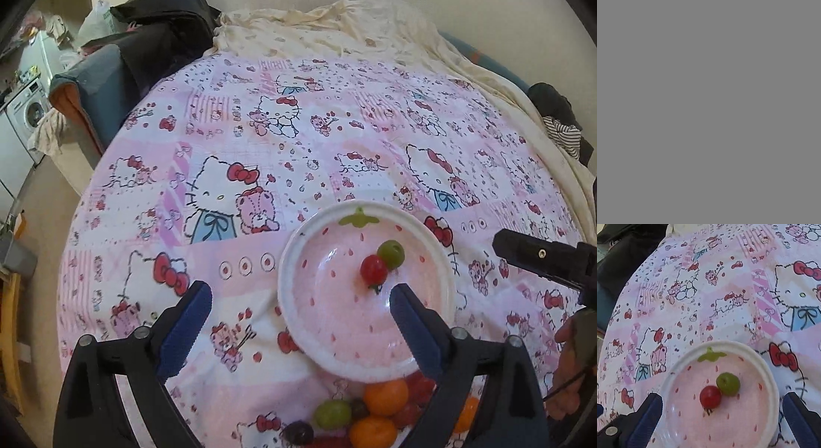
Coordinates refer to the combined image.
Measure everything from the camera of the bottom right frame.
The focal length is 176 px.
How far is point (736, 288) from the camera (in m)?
0.317
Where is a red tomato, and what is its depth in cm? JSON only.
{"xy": [710, 396], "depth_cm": 23.3}
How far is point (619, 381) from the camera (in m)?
0.355
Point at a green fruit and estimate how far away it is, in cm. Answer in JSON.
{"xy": [728, 384], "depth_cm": 22.8}
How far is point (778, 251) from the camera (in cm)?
29.3
